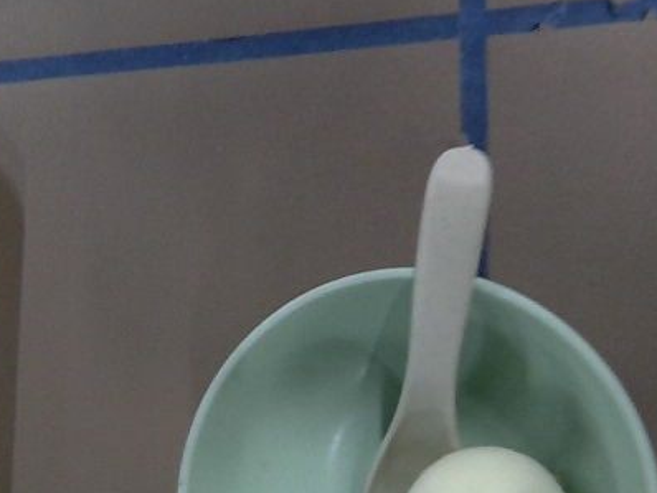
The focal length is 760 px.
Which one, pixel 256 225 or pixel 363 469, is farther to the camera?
pixel 256 225

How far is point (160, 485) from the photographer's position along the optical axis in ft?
0.948

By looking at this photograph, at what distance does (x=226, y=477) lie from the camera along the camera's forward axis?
0.237 metres

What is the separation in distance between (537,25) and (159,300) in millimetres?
174

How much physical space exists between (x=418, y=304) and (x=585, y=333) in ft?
0.230

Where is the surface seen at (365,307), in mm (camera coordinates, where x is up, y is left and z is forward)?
(-18, -11, 229)

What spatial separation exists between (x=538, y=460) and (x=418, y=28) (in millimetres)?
160

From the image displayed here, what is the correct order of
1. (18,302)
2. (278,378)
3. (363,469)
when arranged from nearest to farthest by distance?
(278,378) < (363,469) < (18,302)

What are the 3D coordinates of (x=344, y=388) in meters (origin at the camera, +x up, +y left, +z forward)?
(-0.048, -0.005, 0.257)

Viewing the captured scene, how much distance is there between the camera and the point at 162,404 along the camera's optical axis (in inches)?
11.54

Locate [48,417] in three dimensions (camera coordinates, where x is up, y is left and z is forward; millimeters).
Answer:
(-68, 110, 306)

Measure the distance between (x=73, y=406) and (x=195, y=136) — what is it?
11.6 centimetres

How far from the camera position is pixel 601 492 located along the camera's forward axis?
0.697ft

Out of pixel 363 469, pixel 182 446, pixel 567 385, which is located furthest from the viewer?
pixel 182 446

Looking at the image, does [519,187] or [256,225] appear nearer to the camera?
[519,187]

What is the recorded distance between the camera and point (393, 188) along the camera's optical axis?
27.8 centimetres

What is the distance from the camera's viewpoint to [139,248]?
30.5cm

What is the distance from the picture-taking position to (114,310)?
0.304 metres

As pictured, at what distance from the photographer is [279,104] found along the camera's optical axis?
296mm

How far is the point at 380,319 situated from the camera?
233 millimetres

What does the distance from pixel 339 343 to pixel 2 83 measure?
196 mm

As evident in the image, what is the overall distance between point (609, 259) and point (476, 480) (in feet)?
0.299

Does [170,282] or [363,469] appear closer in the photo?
[363,469]
